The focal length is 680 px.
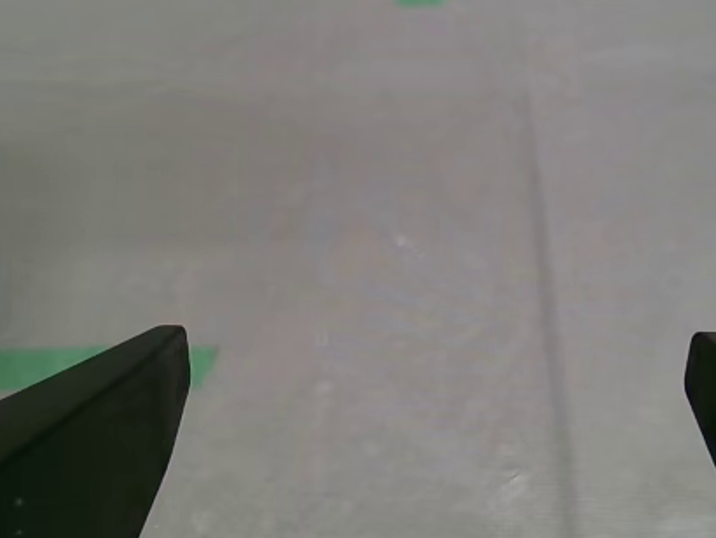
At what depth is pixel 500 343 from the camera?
32.3 cm

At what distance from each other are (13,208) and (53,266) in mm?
40

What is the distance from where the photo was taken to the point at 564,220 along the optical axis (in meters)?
0.339

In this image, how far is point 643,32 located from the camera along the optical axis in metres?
0.367

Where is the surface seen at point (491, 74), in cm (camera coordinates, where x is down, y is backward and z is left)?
(-10.7, -36.2, -7.3)

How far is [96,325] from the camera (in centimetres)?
32.9

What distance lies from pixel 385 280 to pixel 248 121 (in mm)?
113

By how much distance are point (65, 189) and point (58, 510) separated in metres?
0.307

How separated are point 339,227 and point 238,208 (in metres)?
0.053

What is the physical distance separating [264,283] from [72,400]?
256mm

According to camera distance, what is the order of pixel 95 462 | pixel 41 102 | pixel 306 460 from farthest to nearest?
pixel 41 102 > pixel 306 460 > pixel 95 462

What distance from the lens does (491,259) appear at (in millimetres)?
334

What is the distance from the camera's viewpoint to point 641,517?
301mm

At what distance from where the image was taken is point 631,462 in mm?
307

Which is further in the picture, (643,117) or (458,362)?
(643,117)

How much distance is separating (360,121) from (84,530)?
11.76 inches

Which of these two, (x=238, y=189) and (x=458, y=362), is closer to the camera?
(x=458, y=362)

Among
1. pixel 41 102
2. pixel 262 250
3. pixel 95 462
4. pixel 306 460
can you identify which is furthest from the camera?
pixel 41 102

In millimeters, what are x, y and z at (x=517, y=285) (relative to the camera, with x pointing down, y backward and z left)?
(8, -330, -79)

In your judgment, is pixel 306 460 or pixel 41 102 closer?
pixel 306 460

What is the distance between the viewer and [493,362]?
12.62 inches

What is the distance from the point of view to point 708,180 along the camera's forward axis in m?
0.344

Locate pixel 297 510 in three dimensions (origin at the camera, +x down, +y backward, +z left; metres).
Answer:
(0.107, -0.304, 0.027)
